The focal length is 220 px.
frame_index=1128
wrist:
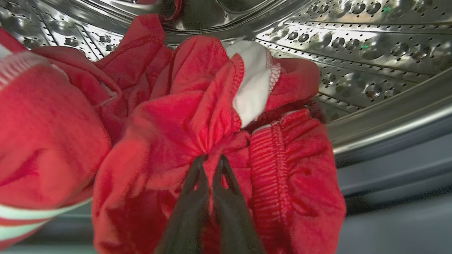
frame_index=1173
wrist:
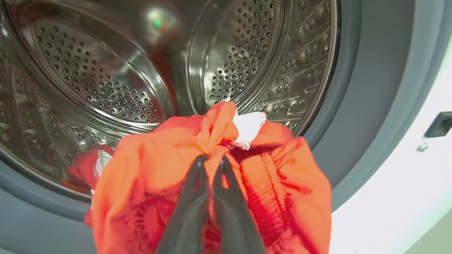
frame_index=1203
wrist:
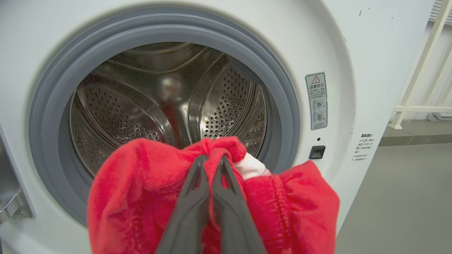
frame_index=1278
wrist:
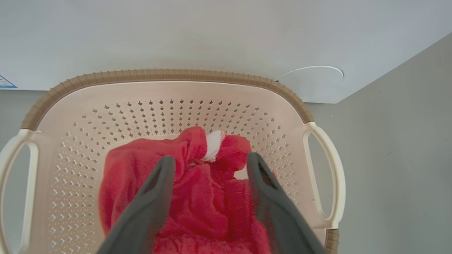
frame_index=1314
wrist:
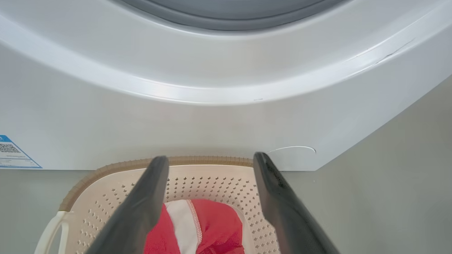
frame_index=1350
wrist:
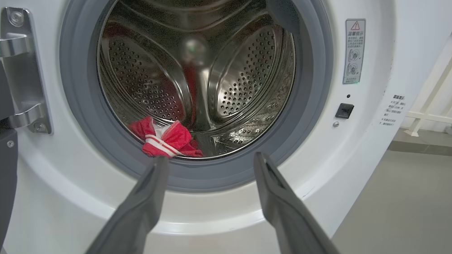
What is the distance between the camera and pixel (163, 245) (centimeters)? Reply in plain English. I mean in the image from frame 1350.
Around 36.2 centimeters.
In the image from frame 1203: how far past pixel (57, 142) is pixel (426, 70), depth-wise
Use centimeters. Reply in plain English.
About 119.0 centimeters further away.
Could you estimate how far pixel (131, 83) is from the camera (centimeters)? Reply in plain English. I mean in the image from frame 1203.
I'd say 51.7 centimeters.
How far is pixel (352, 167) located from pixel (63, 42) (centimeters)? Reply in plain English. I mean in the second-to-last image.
Just about 57.1 centimeters.
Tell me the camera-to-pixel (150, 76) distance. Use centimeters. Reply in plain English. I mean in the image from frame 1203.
52.0 centimeters, roughly.
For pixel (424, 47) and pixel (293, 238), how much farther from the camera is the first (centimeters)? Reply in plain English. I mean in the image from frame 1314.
Looks like 14.5 centimeters.
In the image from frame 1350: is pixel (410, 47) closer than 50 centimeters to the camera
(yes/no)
Yes.
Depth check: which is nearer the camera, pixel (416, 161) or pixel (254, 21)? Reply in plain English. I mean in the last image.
Pixel (254, 21) is in front.
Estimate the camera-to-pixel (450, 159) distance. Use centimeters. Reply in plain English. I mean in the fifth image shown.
Roughly 62.7 centimeters from the viewpoint.
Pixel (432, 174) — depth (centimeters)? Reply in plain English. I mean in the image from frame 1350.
That's 116.1 centimeters.
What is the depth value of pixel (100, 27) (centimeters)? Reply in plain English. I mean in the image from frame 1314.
Its depth is about 17.0 centimeters.
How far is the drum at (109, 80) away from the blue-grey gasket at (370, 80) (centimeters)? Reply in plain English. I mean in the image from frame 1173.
Best guess: 39.5 centimeters.
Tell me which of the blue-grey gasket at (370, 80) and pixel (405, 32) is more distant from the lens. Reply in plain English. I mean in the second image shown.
The farther one is the blue-grey gasket at (370, 80).
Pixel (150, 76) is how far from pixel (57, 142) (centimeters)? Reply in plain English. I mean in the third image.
Just about 32.7 centimeters.
